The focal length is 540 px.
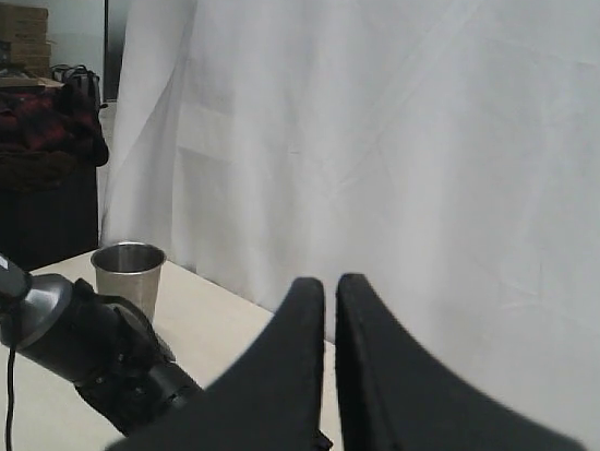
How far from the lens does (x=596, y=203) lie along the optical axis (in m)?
0.59

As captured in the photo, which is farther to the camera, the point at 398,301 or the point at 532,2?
the point at 398,301

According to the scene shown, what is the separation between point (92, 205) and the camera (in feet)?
3.51

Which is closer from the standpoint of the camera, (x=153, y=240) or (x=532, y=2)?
(x=532, y=2)

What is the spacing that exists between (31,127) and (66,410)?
62.1cm

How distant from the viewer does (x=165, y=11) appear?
31.70 inches

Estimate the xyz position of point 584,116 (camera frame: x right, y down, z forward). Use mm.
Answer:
(306, -118, 572)

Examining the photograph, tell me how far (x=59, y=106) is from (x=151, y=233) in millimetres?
368

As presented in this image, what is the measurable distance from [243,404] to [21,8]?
12.952 ft

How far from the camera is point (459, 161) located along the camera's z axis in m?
0.66

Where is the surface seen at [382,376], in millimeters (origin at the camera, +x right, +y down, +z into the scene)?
(11, 21, 76)

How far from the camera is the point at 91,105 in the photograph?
3.794ft

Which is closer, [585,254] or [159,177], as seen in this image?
[585,254]

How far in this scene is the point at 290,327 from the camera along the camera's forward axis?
92 millimetres

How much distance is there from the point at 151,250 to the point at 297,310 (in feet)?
2.29

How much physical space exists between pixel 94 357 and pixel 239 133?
475 millimetres

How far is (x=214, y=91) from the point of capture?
32.41 inches

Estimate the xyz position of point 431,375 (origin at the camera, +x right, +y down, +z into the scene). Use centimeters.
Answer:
(1.8, 2.1, 7.7)

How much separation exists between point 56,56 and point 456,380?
399.9 cm

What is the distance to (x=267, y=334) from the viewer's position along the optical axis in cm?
9.0

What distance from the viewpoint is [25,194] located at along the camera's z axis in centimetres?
91.0

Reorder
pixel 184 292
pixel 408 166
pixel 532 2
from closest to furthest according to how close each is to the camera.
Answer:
pixel 532 2
pixel 408 166
pixel 184 292

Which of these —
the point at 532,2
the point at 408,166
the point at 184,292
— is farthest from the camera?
the point at 184,292
